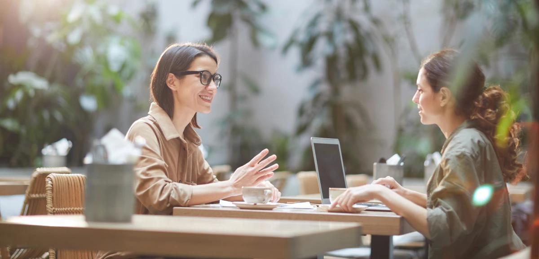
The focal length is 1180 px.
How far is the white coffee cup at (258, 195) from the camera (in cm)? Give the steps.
Endpoints: (242, 195), (271, 195)
Physical size ≈ 8.0 cm
Size in the image = 271 - 242 = 29 px
Depth = focal length · physical size / size in the image = 1180 · 8.0 / 29 = 325.5 cm
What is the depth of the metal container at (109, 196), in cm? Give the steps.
Endpoints: (108, 163), (108, 222)
Physical size ≈ 13.7 cm
Size in the image = 222 - 163 = 59 px
Depth = focal length · physical size / size in the image = 1180 · 13.7 / 59 = 274.0 cm
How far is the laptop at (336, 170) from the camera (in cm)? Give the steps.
Endpoints: (311, 138), (388, 210)
Physical size ≈ 32.1 cm
Size in the image = √((388 - 311)² + (210 - 138)²) = 105 px
Depth = focal length · physical size / size in the image = 1180 · 32.1 / 105 = 360.7 cm
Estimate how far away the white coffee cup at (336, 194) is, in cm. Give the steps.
Endpoints: (330, 202), (346, 188)
Physical size ≈ 5.8 cm
Size in the image = √((346 - 330)² + (202 - 188)²) = 21 px
Depth = focal length · physical size / size in the image = 1180 · 5.8 / 21 = 325.9 cm
